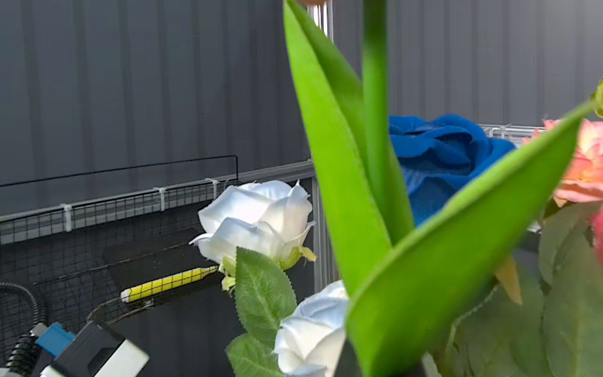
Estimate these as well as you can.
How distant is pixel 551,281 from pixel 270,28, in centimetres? 74.6 centimetres
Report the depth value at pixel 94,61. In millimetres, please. 637 millimetres
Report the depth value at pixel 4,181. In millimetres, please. 603 millimetres
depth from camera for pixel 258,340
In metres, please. 0.268 metres
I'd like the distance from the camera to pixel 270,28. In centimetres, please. 80.9 centimetres
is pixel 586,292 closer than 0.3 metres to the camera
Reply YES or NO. YES
